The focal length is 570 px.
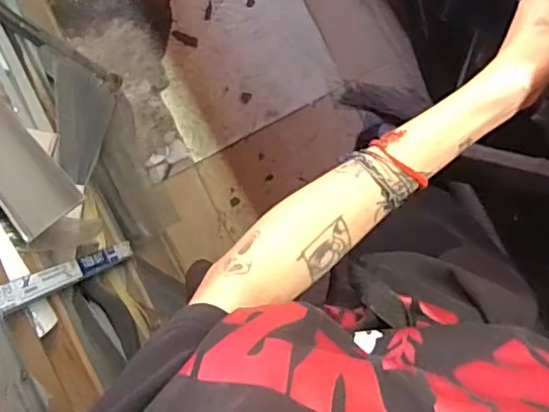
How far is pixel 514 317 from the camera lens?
462 millimetres

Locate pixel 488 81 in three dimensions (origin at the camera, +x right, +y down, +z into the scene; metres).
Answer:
(0.138, -0.082, 0.404)

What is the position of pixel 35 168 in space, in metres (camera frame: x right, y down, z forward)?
(-0.255, -0.041, 0.580)

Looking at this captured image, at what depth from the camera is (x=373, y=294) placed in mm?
442

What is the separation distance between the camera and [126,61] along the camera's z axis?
1333 millimetres

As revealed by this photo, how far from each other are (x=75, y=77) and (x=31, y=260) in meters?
0.329

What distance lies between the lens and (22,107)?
0.786 metres

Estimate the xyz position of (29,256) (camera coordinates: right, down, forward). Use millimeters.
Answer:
(-267, 56, 592)

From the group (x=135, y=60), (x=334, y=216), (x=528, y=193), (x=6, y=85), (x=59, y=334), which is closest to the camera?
(x=334, y=216)

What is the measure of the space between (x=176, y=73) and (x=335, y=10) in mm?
392

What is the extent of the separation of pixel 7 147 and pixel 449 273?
1.466 feet

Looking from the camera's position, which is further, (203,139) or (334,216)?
(203,139)

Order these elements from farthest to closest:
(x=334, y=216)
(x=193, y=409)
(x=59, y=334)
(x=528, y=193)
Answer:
(x=528, y=193), (x=59, y=334), (x=334, y=216), (x=193, y=409)

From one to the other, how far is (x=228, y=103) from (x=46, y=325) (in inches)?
34.45

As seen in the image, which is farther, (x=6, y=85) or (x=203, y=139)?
(x=203, y=139)

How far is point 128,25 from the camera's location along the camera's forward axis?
1.348 meters

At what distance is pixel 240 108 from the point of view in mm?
1354

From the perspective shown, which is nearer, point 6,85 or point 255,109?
point 6,85

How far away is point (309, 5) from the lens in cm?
135.4

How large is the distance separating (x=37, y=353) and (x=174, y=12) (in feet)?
3.361

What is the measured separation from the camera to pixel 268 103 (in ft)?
4.442

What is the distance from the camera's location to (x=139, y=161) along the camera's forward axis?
1.244 meters

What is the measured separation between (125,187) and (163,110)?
243mm
